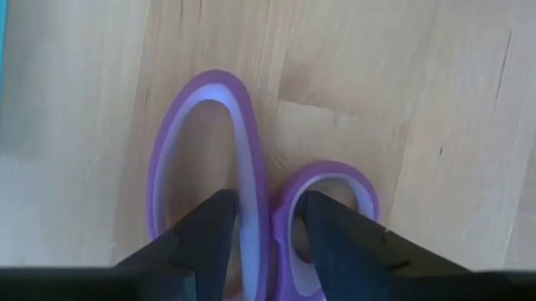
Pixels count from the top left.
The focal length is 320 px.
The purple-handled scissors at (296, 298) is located 3 cm from the end effector's fingertips.
